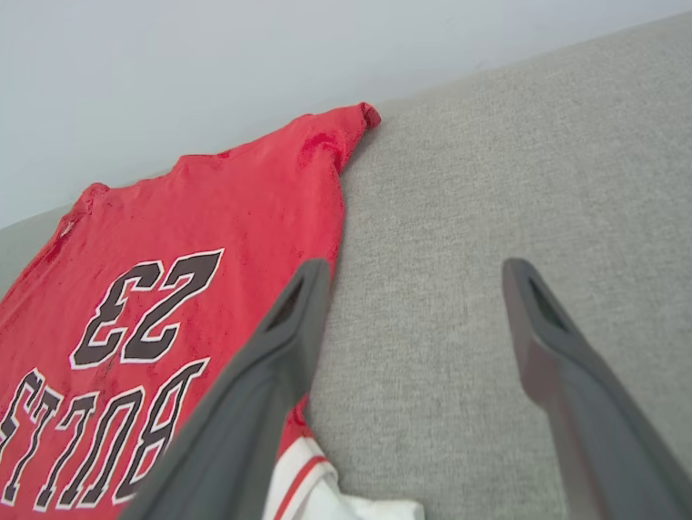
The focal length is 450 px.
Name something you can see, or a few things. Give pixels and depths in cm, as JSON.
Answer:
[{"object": "garment", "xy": [132, 334], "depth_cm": 29.8}]

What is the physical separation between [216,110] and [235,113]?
1.02 inches

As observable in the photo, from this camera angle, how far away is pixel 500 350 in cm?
18.2

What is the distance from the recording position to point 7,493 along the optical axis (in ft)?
0.874

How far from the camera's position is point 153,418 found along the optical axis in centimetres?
24.5

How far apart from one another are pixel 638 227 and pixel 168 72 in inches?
23.75

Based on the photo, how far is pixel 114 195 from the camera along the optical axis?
0.479 m

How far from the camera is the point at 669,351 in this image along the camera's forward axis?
152 millimetres

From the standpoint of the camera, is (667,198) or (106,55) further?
(106,55)

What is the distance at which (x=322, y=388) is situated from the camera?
210mm

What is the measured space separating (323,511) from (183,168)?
35.4 cm

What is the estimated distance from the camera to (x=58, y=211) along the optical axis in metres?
0.548

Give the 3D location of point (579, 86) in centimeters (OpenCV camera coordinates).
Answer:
(15.5, -11.6, 27.2)

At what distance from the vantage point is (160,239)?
0.365m

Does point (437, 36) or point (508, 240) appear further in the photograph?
point (437, 36)

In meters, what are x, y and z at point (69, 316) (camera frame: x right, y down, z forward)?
(-0.200, 0.041, 0.350)

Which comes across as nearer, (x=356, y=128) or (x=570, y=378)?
(x=570, y=378)

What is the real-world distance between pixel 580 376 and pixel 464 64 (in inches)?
20.70
